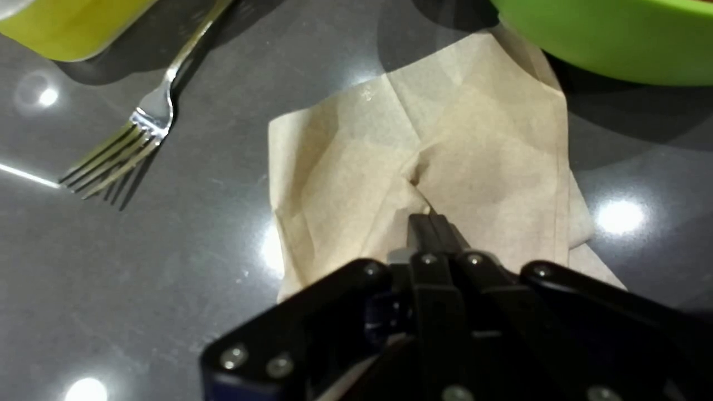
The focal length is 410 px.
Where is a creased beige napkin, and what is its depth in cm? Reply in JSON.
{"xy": [439, 138], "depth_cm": 19.8}
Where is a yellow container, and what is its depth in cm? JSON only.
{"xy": [68, 29], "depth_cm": 21.0}
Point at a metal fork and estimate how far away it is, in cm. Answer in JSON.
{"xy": [132, 143], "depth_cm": 22.7}
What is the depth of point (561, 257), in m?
0.183
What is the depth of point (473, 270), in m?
0.122
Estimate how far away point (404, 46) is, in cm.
22.0
